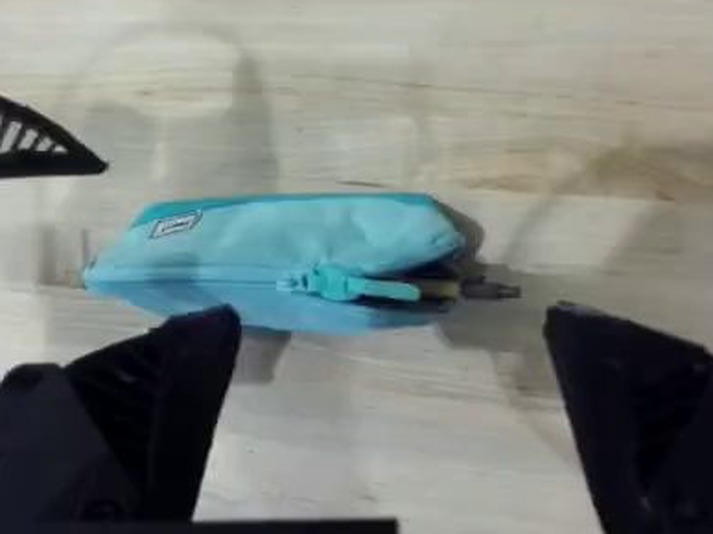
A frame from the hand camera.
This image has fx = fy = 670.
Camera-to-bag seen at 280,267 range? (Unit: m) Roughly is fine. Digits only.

0.37

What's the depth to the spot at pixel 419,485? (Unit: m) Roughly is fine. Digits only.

0.44

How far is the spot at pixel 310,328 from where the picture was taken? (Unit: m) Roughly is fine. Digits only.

0.39

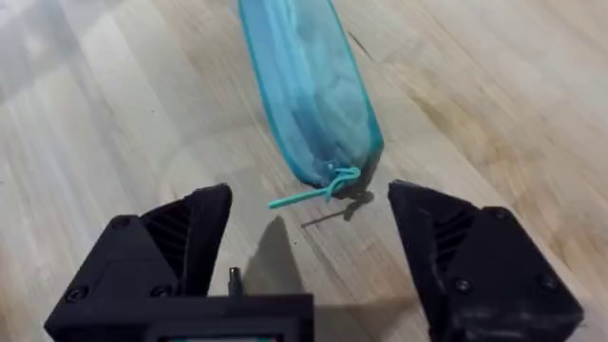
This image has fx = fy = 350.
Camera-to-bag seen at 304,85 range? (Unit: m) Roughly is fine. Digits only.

0.23

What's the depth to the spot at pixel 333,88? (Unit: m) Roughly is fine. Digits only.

0.24

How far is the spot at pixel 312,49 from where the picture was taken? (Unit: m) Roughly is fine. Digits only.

0.24

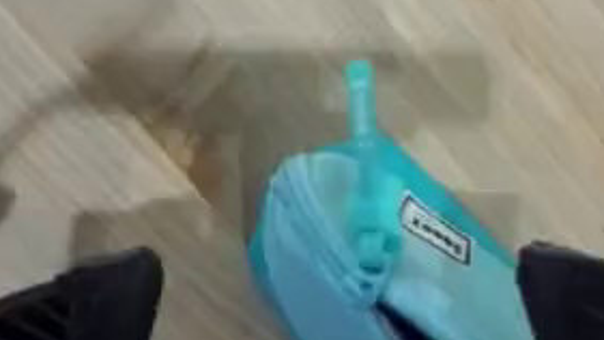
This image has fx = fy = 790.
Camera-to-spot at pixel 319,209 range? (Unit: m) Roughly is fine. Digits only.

0.26

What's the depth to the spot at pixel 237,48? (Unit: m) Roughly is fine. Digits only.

0.32

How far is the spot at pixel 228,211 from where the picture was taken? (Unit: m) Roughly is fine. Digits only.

0.33

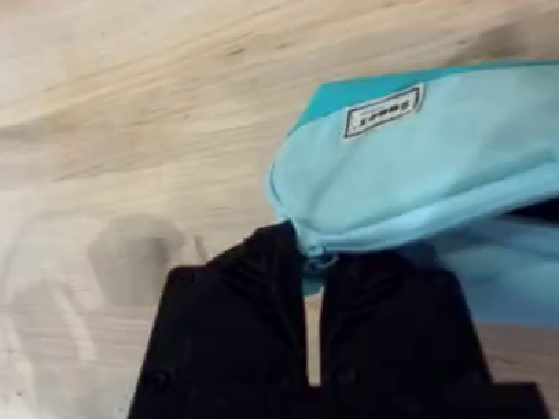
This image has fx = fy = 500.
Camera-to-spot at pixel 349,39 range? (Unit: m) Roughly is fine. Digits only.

0.24

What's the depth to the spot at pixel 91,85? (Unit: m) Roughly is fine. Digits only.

0.34

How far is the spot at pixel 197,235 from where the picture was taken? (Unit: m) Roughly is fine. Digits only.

0.31

